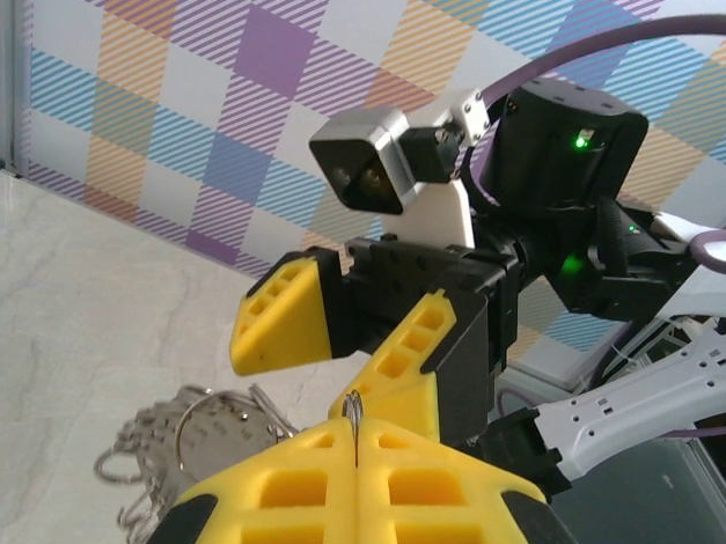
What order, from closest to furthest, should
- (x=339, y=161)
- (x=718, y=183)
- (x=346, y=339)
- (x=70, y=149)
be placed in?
(x=339, y=161) < (x=346, y=339) < (x=718, y=183) < (x=70, y=149)

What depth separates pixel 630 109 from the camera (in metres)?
0.23

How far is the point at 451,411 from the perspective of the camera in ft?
0.52

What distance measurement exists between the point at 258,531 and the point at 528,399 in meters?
0.76

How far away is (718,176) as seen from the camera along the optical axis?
2.056ft

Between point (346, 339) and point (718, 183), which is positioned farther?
point (718, 183)

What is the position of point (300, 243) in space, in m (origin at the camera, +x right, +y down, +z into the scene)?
(-0.101, -0.046, 0.736)

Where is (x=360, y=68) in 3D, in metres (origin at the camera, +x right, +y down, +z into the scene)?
(-0.003, -0.264, 0.590)

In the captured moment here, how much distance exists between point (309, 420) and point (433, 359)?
1.374 ft

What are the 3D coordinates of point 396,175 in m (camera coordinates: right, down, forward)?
(0.014, -0.040, 0.186)

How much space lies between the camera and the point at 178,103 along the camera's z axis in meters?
0.63

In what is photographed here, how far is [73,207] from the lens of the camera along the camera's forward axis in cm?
63.8

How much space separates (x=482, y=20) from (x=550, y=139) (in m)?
0.41

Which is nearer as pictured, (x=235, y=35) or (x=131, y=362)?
(x=131, y=362)

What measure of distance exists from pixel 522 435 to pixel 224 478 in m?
0.45

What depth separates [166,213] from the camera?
0.73 m

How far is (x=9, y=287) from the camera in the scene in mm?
497

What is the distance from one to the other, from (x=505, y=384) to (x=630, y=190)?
1.157 feet

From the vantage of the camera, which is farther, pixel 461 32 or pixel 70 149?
pixel 70 149

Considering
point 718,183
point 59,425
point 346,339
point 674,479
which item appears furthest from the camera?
point 674,479

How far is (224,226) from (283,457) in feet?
2.30

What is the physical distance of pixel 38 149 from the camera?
0.69 metres

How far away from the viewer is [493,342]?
18.9 cm
